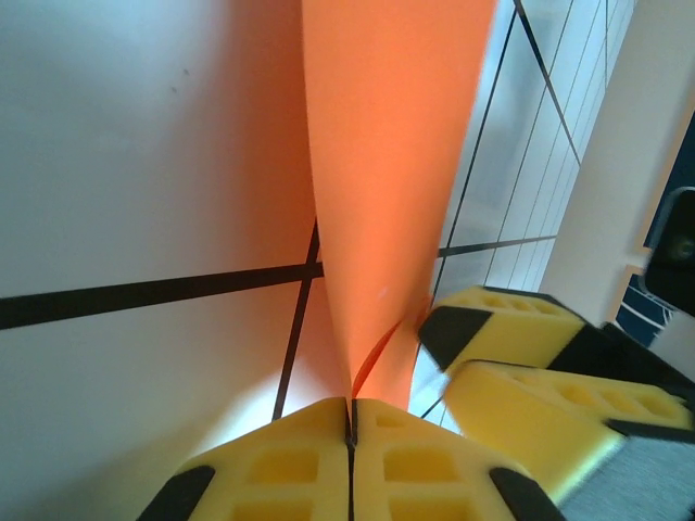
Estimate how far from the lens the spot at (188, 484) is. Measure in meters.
Estimated at 0.060 meters.

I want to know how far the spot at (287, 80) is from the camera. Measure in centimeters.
About 7.5 centimeters.

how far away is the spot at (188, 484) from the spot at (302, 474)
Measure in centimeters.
I get 2.0 centimeters.

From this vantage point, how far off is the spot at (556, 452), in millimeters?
It's roughly 102 millimeters from the lens.

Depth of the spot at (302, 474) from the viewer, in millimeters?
The depth is 72 millimeters.

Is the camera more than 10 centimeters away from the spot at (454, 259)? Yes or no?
Yes

